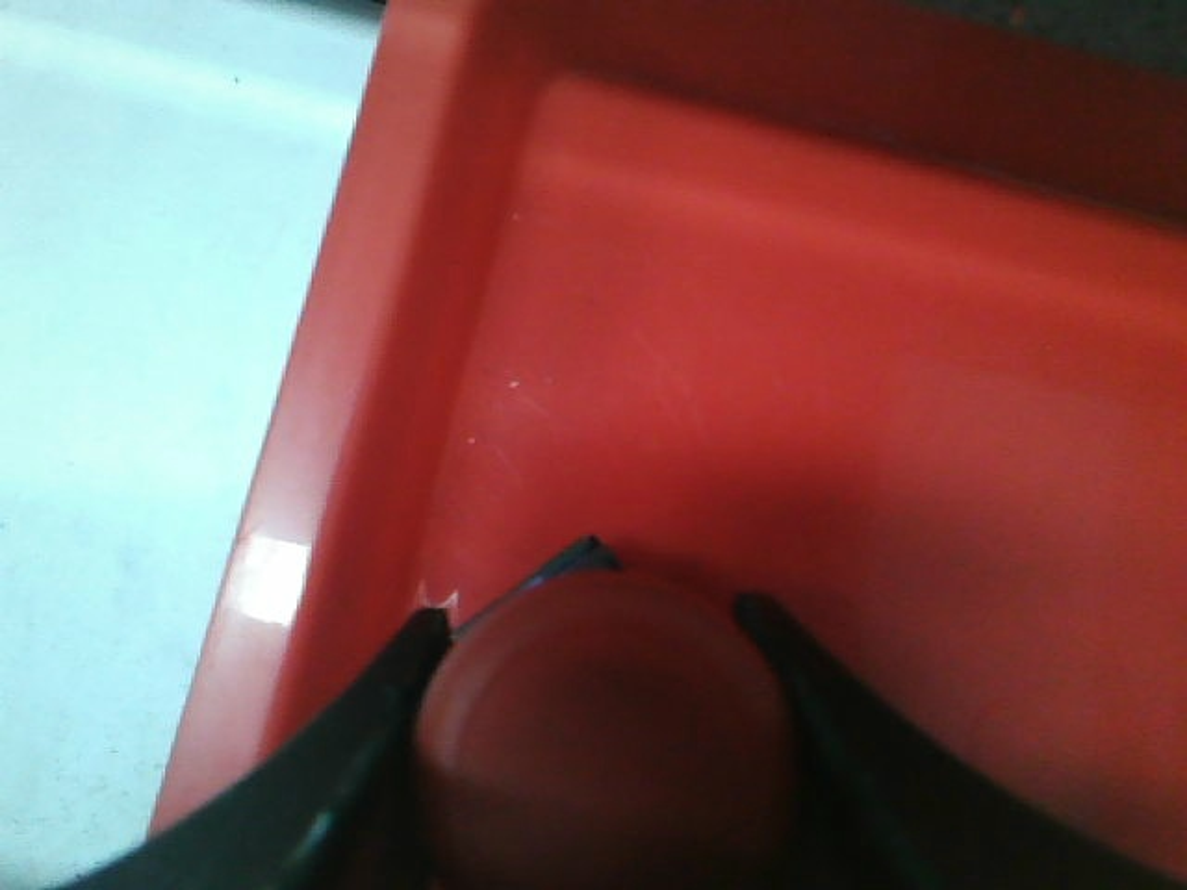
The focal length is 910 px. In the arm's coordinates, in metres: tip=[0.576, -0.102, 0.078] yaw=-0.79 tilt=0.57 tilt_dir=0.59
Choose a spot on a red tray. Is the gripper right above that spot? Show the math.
Red tray: pixel (677, 286)
Going straight down, the gripper lands at: (611, 674)
Error right in the image ≈ 0.019 m
Error up in the image ≈ 0.068 m
Image right, in the arm's axes = (cos(yaw), sin(yaw)) = (cos(-0.79), sin(-0.79)) = (0.704, -0.710)
Image up, in the arm's axes = (-sin(yaw), cos(yaw)) = (0.710, 0.704)
Move = error right × image right + error up × image up = 0.019 × (0.704, -0.710) + 0.068 × (0.710, 0.704) = (0.062, 0.034) m
Target = tip + move = (0.576, -0.102) + (0.062, 0.034) = (0.638, -0.068) m
Distance to move = √(0.062² + 0.034²) = 0.071 m
Lined up (within 0.02 m)? 0.071 ≥ 0.02, so no
